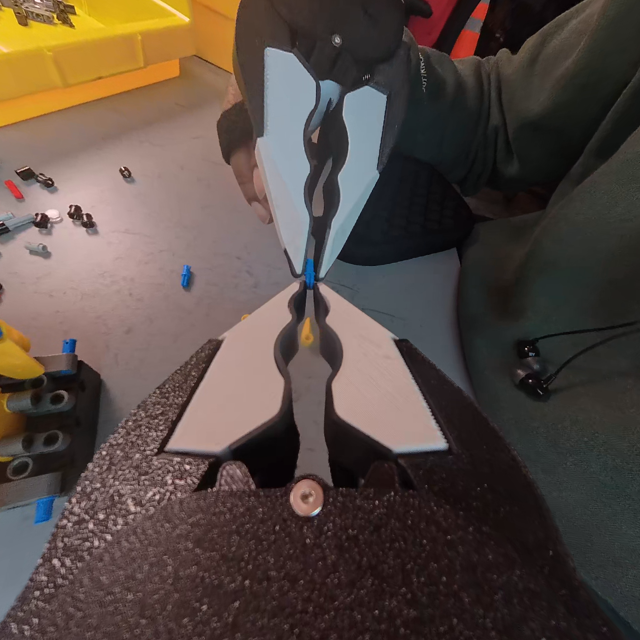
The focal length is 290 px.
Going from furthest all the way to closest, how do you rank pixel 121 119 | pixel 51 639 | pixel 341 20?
pixel 121 119 > pixel 341 20 > pixel 51 639

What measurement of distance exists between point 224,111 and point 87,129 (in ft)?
0.547

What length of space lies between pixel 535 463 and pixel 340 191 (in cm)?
19.1

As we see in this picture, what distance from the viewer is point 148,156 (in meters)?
0.241

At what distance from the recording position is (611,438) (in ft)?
0.480

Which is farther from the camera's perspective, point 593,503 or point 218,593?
point 593,503

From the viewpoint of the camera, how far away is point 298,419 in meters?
0.175

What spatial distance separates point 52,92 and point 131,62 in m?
0.069

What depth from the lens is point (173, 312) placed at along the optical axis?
18.5cm

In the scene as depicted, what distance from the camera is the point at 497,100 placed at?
0.291m

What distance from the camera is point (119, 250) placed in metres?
0.195

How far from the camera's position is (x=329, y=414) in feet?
0.251

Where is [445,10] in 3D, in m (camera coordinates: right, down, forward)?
(0.356, -0.878, 0.811)

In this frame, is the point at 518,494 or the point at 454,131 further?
the point at 454,131

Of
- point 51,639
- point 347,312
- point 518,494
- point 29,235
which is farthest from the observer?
point 29,235

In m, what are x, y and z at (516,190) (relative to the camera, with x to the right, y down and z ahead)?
(0.226, -0.149, 0.333)

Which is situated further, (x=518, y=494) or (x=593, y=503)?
(x=593, y=503)

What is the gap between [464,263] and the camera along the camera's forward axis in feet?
0.901

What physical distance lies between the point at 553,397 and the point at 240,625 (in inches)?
7.77

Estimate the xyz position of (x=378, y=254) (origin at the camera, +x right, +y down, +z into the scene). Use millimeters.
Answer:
(49, -55, 243)

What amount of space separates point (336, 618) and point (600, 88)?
1.189 ft

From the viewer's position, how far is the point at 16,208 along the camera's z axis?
0.189 metres

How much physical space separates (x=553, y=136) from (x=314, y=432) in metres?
0.338
